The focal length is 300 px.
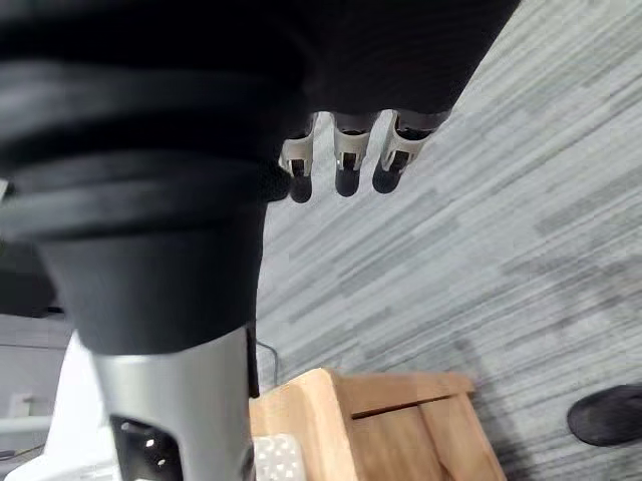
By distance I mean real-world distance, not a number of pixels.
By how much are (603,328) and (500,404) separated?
0.212 m

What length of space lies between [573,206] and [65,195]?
74.4 centimetres

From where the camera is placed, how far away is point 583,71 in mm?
621

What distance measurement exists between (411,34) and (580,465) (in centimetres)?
67.6

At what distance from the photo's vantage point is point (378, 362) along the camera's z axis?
0.709 meters

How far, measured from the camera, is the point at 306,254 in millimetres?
916

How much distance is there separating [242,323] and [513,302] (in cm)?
64.9

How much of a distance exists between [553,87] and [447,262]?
443 mm

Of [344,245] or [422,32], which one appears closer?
[422,32]

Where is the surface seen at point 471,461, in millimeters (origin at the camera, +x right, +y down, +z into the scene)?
(234, 310, 441)

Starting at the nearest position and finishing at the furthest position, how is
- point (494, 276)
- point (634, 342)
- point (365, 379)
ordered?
point (365, 379) → point (634, 342) → point (494, 276)

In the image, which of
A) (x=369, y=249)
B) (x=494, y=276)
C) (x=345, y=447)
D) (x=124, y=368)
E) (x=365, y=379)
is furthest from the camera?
(x=369, y=249)

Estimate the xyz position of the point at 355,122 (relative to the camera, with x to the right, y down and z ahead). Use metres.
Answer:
(0.016, -0.048, 0.111)

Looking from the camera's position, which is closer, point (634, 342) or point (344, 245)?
point (634, 342)

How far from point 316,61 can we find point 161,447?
0.089 metres

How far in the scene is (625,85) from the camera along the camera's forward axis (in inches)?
22.32

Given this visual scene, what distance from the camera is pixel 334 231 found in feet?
2.895

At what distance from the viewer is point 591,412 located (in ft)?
1.526

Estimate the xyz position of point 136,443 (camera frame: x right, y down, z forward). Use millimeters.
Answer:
(-37, 40, 63)

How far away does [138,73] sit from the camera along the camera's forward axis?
0.045 metres

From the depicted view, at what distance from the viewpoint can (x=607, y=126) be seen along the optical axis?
568mm

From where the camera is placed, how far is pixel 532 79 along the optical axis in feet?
2.236

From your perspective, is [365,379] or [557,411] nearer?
[365,379]
